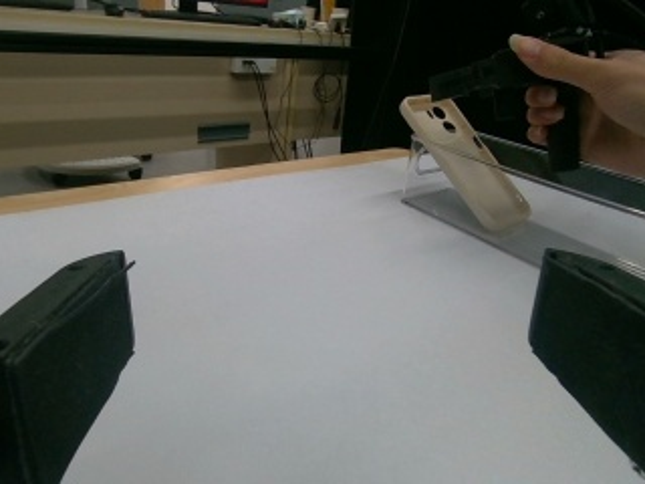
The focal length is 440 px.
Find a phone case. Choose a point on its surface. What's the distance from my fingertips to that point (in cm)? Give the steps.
Where the fingertips would meet: at (323, 267), depth: about 11.2 cm
Phone case: at (496, 204), depth: about 43.8 cm
Forward = object depth - fingertip depth = 43.8 - 11.2 = 32.6 cm
Right of the fingertips: about 20.6 cm
Down from the fingertips: about -4.3 cm
Total distance = sqrt(forward^2 + right^2 + down^2) = sqrt(32.6^2 + 20.6^2 + (-4.3)^2) = 38.8 cm
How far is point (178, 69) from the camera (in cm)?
141.2
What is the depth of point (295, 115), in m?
1.73
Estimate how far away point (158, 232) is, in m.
0.37
